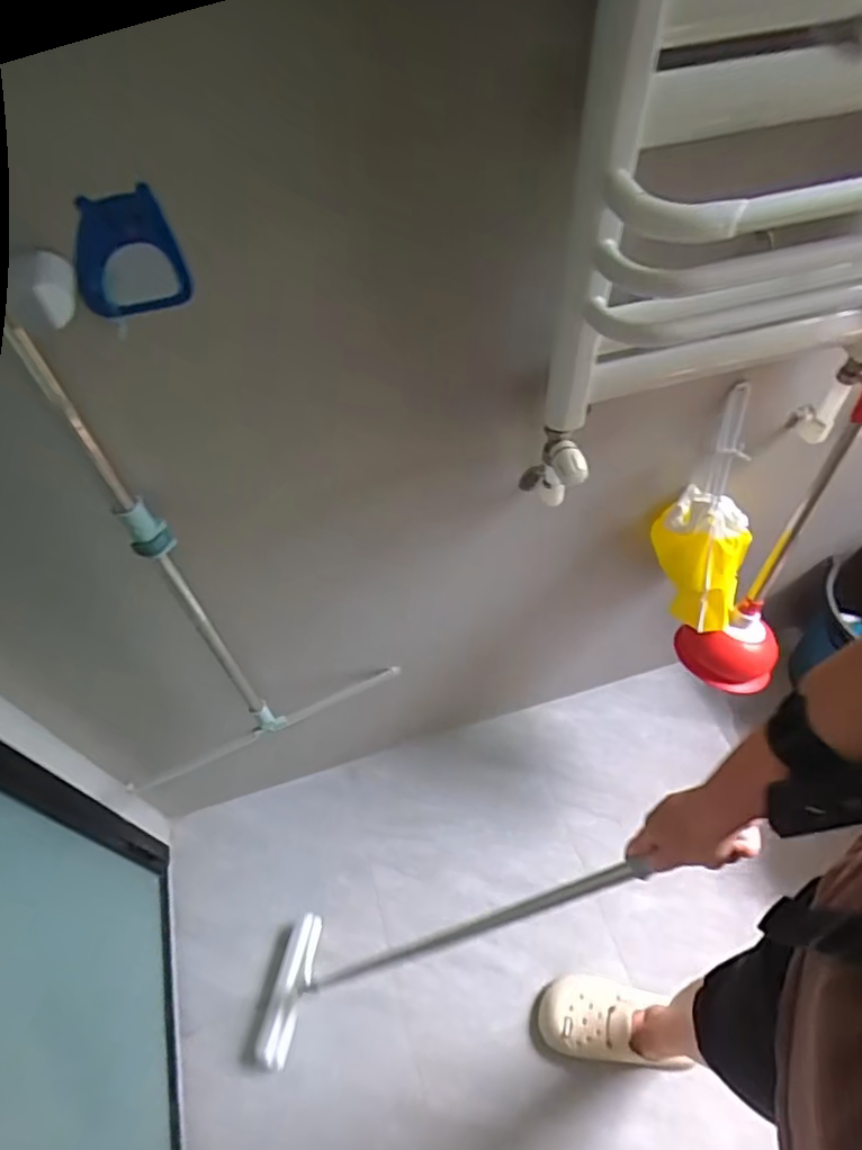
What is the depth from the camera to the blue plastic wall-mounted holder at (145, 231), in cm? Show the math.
Opposite edges: (137, 184), (136, 315)
Actual size parallel to the image plane ≈ 10.6 cm
Size in pixels = √((137 - 136)² + (315 - 184)²) = 131 px
Focal length ≈ 650 px
Depth = focal length · actual size / size in pixels = 650 · 10.6 / 131 = 52.6 cm
